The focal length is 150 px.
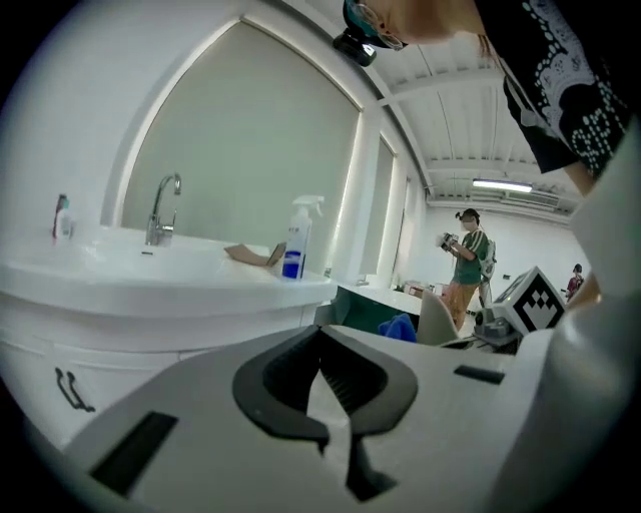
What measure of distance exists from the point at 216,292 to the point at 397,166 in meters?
2.863

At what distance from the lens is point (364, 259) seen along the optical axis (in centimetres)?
186.3

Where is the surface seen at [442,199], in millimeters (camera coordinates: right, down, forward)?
(3083, -1401, 3041)

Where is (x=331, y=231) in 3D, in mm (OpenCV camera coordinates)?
(115, -226, 1409)

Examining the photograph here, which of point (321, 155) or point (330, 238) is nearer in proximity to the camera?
point (321, 155)

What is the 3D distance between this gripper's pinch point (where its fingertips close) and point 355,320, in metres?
0.899

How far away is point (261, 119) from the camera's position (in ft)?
2.456

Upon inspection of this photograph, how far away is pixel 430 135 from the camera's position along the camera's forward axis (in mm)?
1687

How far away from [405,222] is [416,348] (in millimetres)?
3259

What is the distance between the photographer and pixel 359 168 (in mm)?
1405

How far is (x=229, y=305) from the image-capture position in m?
0.224

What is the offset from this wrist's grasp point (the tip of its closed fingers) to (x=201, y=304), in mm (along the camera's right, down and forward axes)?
(-187, 21, 82)

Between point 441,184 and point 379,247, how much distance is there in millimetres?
2736

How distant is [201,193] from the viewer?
0.644m

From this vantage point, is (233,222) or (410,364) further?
(233,222)

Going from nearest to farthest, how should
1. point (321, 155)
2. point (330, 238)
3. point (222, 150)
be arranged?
point (222, 150) → point (321, 155) → point (330, 238)

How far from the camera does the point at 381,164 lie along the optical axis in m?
1.827

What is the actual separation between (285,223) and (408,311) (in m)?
0.922

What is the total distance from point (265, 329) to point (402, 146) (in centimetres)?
292.7

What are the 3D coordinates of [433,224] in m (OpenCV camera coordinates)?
(2.809, -0.760, 3.166)

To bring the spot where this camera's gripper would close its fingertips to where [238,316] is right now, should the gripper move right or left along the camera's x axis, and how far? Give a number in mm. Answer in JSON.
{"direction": "left", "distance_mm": 170}

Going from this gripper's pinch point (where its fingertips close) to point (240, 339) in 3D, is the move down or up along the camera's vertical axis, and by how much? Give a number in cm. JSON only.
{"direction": "down", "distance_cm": 12.7}

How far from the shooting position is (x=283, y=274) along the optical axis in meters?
0.409

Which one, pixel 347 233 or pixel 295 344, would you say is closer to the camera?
pixel 295 344

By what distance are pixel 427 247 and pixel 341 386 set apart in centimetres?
388.5

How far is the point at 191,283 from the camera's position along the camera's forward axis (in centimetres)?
18.5

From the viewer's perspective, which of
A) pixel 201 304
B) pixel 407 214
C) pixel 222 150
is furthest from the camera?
pixel 407 214
